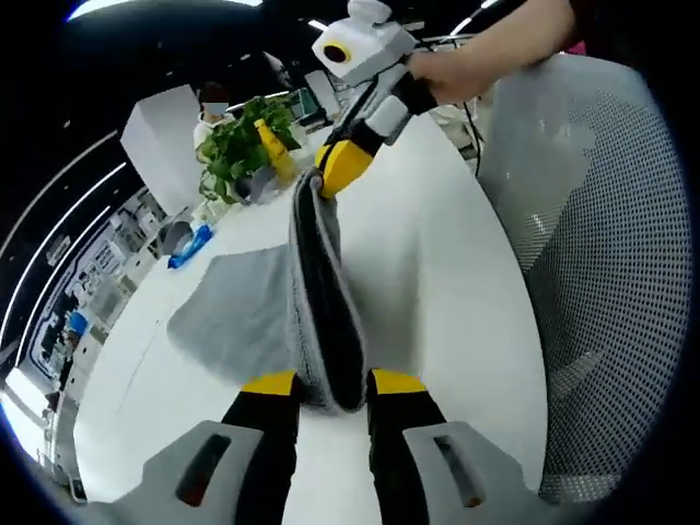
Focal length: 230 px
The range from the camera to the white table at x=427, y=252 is 21.4 cm.
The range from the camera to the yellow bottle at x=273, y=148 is 57.4 cm.
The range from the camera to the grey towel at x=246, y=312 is 25.5 cm.
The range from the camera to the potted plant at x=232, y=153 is 56.2 cm.
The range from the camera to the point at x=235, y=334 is 23.5 cm.
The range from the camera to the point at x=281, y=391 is 8.6 cm.
